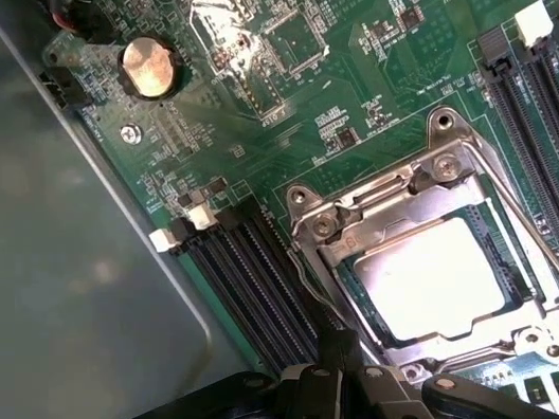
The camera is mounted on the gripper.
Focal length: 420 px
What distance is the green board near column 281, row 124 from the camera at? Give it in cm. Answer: approximately 15 centimeters
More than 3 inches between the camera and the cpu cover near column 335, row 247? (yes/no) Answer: yes
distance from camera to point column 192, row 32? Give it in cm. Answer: approximately 14 centimeters
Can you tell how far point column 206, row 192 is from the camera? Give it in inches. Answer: approximately 6 inches
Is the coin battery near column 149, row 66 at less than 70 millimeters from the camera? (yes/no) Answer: no
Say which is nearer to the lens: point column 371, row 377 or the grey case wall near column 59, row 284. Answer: point column 371, row 377
